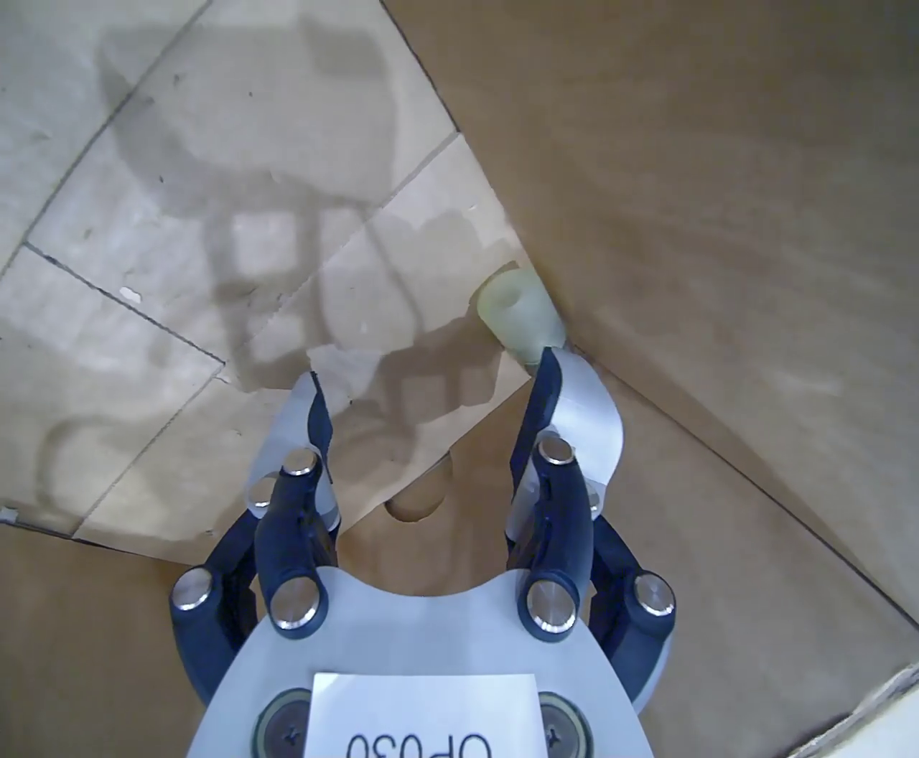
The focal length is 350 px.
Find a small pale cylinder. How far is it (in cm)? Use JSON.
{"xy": [514, 309], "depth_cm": 12.3}
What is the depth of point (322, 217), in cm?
10.5
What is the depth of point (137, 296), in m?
0.100
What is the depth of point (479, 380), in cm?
16.6
